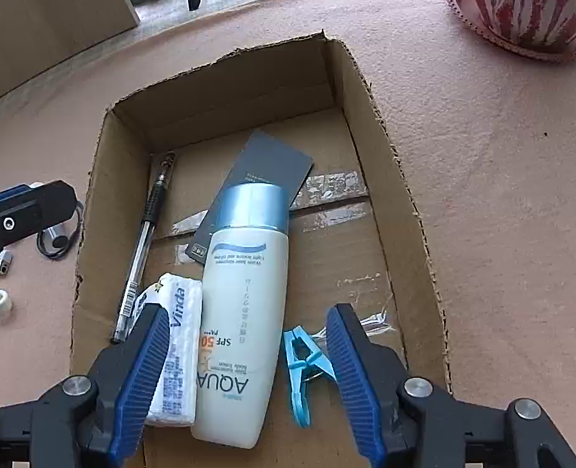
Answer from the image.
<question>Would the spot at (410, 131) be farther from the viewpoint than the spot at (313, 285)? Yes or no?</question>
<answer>yes</answer>
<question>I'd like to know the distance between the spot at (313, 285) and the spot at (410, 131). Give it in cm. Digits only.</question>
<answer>12.6</answer>
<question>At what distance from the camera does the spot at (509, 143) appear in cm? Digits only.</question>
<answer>22.8</answer>
